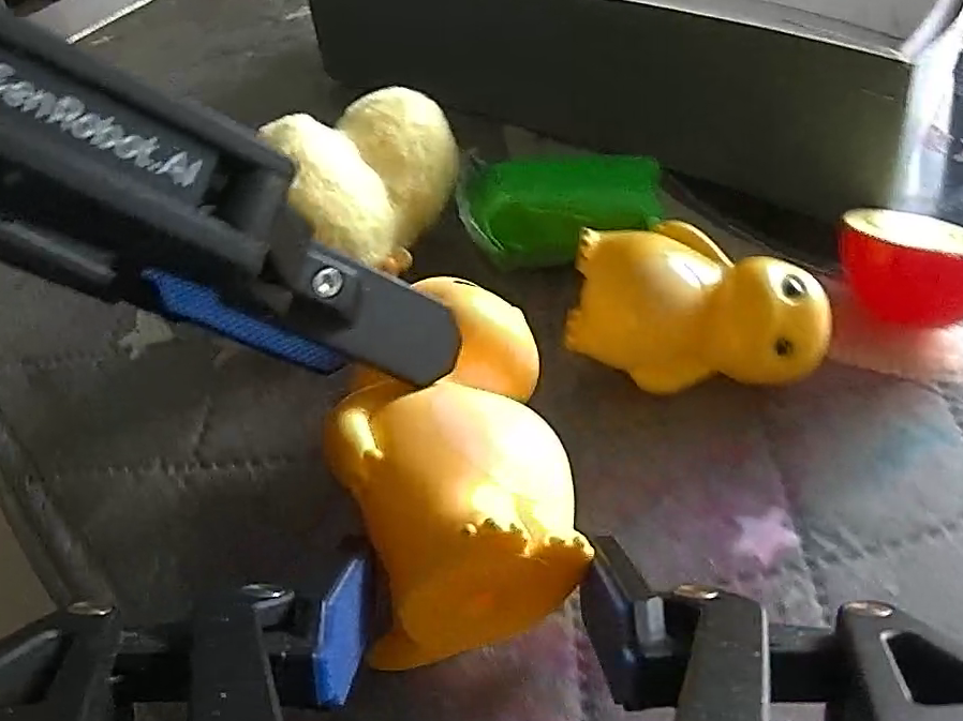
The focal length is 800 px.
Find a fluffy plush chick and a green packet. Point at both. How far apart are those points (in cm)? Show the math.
Fluffy plush chick: at (369, 169), depth: about 24.0 cm
Green packet: at (564, 201), depth: about 24.1 cm
Offset across the image: about 6.1 cm
Depth offset = 24.1 - 24.0 = 0.1 cm
Straight-line distance = sqrt(offset across the image^2 + depth offset^2) = sqrt(6.1^2 + 0.1^2) = 6.1 cm
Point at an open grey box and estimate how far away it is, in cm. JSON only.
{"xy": [584, 74], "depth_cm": 28.6}
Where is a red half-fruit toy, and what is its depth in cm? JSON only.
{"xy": [918, 276], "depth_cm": 20.2}
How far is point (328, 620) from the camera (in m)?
0.099
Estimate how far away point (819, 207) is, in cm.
26.0
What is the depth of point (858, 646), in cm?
7.8
